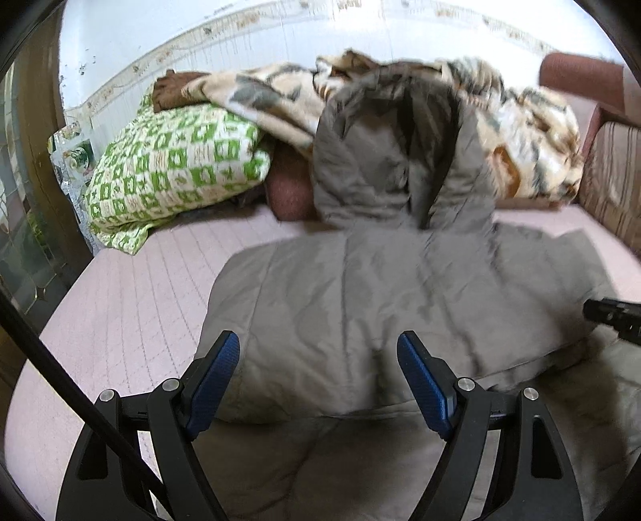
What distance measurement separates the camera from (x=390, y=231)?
0.808 ft

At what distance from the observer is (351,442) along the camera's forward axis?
128mm

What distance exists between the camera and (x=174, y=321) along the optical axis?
274 mm

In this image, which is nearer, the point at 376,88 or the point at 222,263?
the point at 376,88

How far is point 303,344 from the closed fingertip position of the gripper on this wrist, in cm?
3.2

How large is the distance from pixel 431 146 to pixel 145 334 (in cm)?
49.4

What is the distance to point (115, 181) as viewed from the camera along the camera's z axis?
1.214 ft

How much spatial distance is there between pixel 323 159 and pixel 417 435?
1.027 ft

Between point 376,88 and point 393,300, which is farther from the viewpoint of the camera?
point 376,88

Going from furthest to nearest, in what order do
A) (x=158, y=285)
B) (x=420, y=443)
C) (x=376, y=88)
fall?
1. (x=158, y=285)
2. (x=376, y=88)
3. (x=420, y=443)

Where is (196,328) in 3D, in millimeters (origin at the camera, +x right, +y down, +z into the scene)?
(-147, 73, 263)

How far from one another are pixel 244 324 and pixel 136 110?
90.3 centimetres

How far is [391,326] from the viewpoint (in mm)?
152

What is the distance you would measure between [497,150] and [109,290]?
81.2cm

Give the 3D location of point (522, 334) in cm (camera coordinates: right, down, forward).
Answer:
(14.8, 4.9, 12.9)

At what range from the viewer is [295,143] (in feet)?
1.232

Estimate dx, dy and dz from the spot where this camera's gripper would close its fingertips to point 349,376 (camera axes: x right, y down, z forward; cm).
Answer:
(1.8, 3.0, 0.5)

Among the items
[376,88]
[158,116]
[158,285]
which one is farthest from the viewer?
[158,116]

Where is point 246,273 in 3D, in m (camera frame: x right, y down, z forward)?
(-0.069, 0.006, 0.228)

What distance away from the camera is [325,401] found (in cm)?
12.8

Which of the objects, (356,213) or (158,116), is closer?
(356,213)

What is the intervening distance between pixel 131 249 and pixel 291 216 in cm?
35.7

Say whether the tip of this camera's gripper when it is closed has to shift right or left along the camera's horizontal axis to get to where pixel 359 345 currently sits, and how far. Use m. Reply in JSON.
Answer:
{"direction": "right", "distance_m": 0.025}

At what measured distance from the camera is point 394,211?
1.103 feet

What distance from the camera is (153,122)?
37.7 centimetres

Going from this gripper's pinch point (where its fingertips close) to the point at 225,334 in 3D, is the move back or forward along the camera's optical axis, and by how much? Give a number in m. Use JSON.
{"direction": "back", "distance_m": 0.022}

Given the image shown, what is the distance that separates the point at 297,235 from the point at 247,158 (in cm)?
16.3
